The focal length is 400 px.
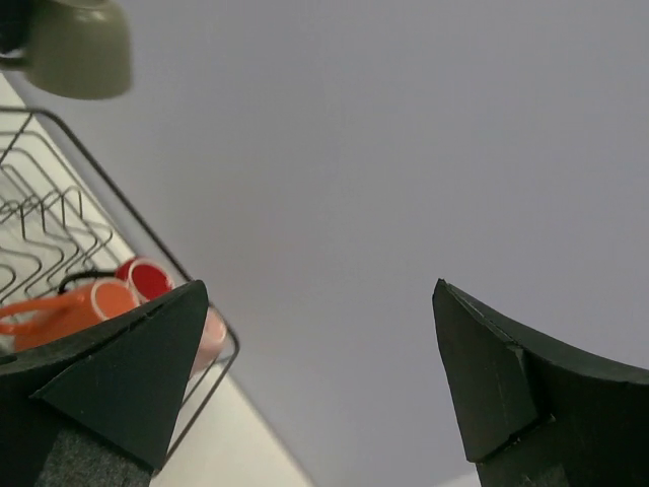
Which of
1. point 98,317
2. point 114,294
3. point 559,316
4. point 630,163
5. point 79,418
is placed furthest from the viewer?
point 559,316

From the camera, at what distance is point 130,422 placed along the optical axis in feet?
0.314

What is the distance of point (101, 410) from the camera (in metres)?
0.084

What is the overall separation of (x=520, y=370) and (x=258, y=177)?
1.793 ft

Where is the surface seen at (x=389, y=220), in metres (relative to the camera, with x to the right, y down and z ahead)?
(0.081, -0.030, 0.567)

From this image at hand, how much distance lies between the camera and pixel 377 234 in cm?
57.6

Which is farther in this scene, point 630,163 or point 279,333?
point 279,333

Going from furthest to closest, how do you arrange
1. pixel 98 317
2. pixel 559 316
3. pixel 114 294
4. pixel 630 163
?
pixel 559 316
pixel 630 163
pixel 114 294
pixel 98 317

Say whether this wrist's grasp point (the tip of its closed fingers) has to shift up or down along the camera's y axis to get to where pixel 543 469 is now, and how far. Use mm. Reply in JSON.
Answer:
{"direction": "down", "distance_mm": 24}

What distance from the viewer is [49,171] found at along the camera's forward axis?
59.7 centimetres

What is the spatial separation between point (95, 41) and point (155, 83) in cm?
37.9

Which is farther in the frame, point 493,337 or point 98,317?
point 98,317

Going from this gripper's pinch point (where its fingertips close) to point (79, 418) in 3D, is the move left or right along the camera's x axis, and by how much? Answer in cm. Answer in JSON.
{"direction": "left", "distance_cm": 4.4}

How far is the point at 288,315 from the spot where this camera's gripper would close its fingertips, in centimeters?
50.3

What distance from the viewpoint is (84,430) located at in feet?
0.259

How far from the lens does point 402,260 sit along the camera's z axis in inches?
22.78

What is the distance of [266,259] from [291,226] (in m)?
0.068

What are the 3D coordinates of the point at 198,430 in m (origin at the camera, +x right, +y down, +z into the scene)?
(-0.194, 0.272, 0.570)

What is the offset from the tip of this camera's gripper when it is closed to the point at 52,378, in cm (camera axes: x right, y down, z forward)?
(-4.4, 0.6, -8.0)

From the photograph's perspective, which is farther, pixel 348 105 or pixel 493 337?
pixel 348 105

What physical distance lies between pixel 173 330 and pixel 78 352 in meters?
0.040

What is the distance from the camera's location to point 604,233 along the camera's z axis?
51.8 cm

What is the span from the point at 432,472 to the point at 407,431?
8.5 centimetres

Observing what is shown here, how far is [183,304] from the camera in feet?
0.421

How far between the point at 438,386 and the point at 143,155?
0.583 metres

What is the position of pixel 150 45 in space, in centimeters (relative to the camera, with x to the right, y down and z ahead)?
(-26.5, -28.6, 57.5)

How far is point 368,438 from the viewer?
664mm
